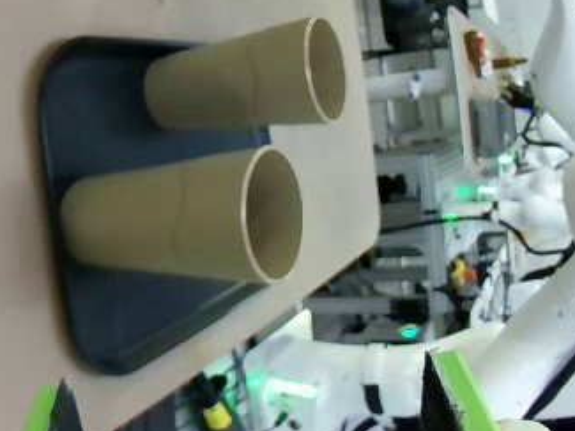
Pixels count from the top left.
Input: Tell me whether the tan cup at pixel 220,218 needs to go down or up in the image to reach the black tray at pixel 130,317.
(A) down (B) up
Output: A
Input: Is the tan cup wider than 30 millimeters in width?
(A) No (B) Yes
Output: B
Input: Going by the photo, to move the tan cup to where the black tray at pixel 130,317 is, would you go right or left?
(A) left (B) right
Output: A
